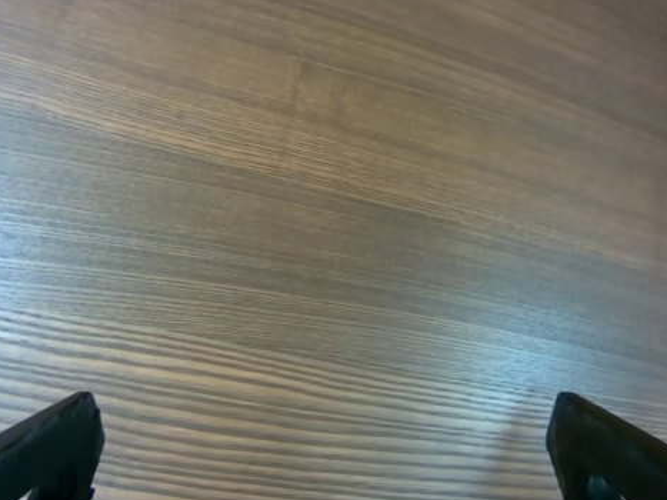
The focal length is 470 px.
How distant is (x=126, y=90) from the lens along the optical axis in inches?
12.25

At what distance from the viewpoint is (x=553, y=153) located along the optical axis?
42.4cm

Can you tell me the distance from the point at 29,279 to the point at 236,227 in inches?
4.93

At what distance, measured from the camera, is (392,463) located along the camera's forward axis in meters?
0.311

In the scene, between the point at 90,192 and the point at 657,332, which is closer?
the point at 90,192

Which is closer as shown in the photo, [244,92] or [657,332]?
[244,92]

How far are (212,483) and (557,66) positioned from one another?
468 millimetres

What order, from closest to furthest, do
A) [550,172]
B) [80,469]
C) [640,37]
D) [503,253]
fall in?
[80,469]
[503,253]
[550,172]
[640,37]

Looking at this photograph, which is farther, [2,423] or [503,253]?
[503,253]

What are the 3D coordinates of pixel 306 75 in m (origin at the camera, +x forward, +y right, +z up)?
(0.359, -0.021, 0.135)

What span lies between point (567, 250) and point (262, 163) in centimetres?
27.2

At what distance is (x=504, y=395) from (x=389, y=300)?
0.381 ft

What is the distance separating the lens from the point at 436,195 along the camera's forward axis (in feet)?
1.220

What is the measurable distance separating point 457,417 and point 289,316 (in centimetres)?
14.4

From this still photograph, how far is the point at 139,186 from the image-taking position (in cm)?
29.9

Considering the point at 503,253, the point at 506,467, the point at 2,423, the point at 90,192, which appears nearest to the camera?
the point at 2,423

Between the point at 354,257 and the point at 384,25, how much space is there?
0.209 meters

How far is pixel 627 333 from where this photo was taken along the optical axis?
404mm

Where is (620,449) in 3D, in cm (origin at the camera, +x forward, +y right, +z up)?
(7.3, 4.6, -3.2)

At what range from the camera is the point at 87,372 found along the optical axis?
0.266m

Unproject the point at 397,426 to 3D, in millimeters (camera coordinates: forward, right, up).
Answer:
(318, 44, -121)

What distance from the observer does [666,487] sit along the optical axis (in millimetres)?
64

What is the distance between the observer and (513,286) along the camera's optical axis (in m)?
0.375
